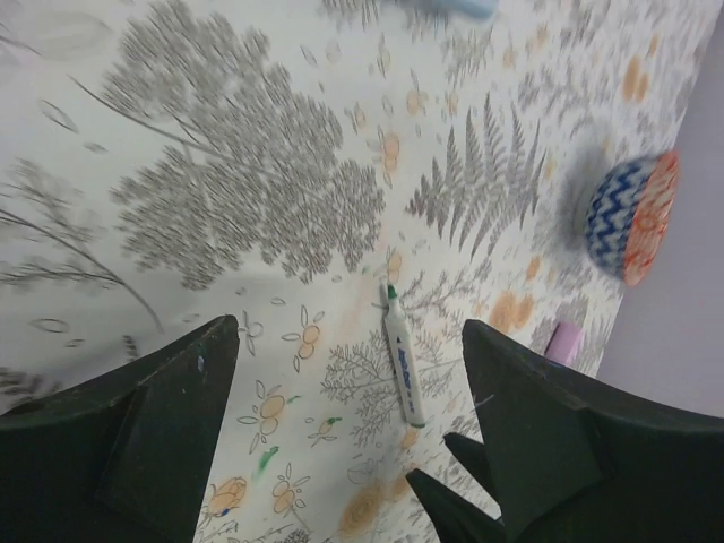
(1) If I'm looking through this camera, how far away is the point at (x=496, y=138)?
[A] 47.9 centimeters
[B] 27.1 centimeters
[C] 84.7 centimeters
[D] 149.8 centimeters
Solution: [B] 27.1 centimeters
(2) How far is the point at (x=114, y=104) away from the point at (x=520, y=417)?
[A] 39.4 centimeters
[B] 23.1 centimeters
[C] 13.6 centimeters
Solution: [C] 13.6 centimeters
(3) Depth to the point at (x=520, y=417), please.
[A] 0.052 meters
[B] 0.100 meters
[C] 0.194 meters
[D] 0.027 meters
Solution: [B] 0.100 meters
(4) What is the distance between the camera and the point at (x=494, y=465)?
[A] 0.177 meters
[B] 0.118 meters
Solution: [B] 0.118 meters
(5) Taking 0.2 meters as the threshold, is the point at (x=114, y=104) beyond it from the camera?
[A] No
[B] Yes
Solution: [A] No
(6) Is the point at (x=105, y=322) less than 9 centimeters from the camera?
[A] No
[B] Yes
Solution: [A] No
